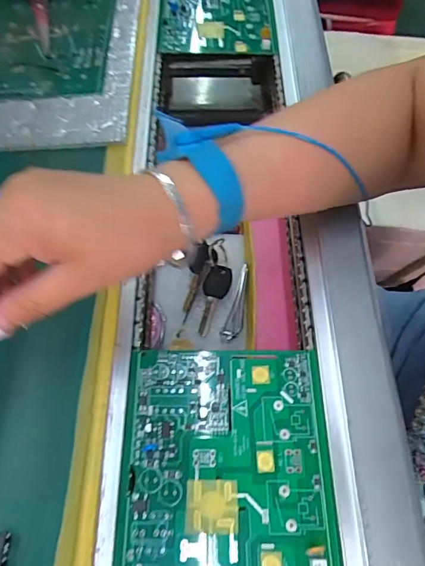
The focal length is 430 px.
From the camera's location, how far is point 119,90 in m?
0.39

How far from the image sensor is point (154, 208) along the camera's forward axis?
21.7cm

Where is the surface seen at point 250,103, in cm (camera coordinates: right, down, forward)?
(5.1, -24.2, 58.4)

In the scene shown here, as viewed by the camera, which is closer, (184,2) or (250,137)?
(250,137)

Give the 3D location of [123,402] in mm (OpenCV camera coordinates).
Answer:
(-57, 77, 279)

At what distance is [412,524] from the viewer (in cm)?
24.1

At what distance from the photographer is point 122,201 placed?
0.21 metres

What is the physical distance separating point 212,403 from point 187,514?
0.07 m

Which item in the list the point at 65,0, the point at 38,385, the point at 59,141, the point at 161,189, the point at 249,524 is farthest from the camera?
the point at 65,0

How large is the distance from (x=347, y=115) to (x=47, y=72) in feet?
0.93

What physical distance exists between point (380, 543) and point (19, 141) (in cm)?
38.8

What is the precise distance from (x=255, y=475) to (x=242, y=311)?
15.5 centimetres

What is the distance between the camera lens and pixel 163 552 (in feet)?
0.79

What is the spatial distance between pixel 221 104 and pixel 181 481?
1.610 ft

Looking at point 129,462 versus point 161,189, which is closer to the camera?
point 161,189

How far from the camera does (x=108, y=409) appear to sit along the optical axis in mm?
268

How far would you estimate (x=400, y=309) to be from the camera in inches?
18.52

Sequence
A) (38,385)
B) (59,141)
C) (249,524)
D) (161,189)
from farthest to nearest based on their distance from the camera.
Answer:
1. (59,141)
2. (38,385)
3. (249,524)
4. (161,189)

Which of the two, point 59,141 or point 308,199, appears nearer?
point 308,199

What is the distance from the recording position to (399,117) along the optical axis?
295mm

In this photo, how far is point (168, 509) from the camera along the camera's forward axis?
0.827 ft

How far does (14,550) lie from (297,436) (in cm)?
17.1

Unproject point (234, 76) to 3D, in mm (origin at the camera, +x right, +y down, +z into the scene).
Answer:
(28, -258, 541)
